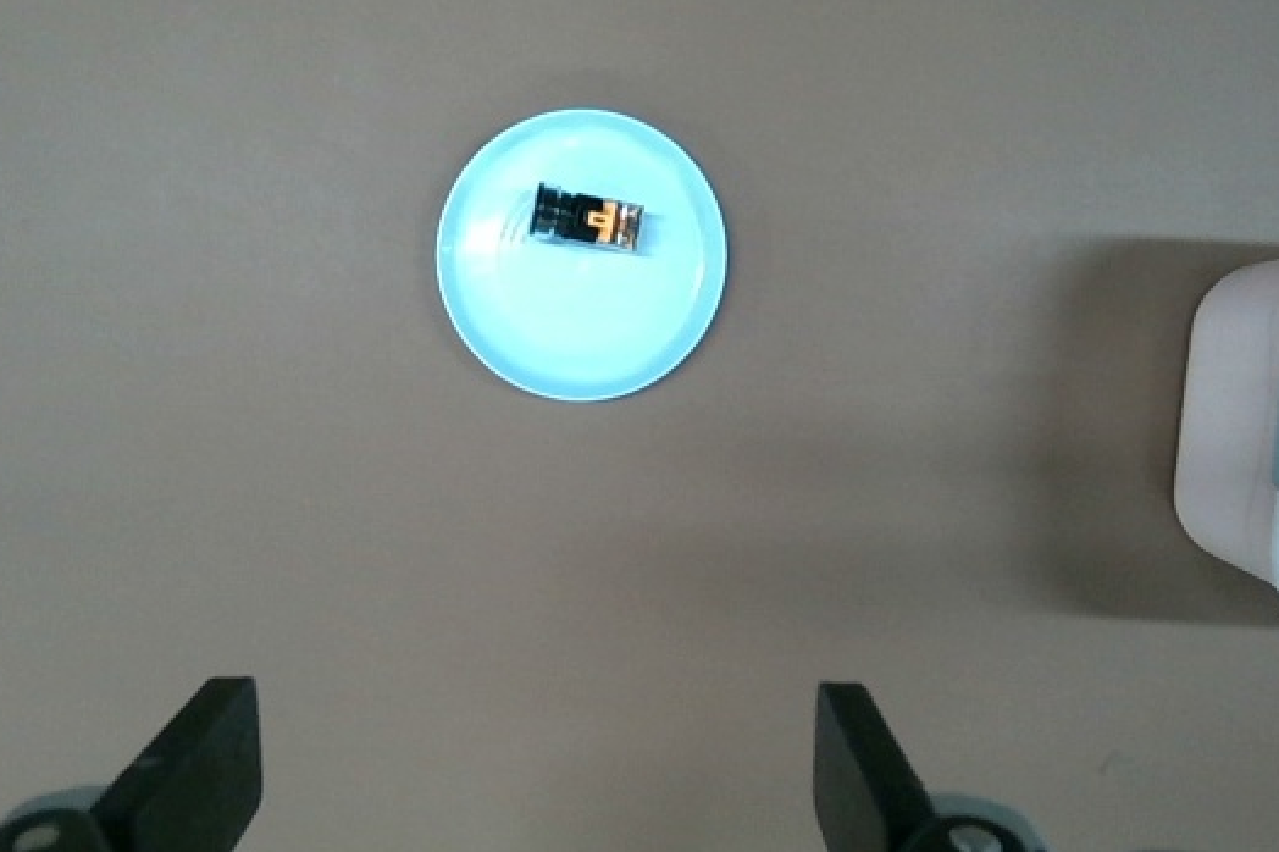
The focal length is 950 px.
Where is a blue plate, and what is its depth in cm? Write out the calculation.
Pixel: (540, 330)
Edge pixels: (435, 256), (728, 256)
Size in the image = 728 − 435 = 293 px
True size ≈ 18.8 cm
Distance from the camera = focal length × true size ÷ size in the image = 950 × 18.8 ÷ 293 = 61.0 cm
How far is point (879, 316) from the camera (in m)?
0.627
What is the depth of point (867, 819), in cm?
11.8
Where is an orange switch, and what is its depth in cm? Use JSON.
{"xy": [589, 220], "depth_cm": 58.4}
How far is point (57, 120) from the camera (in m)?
0.616
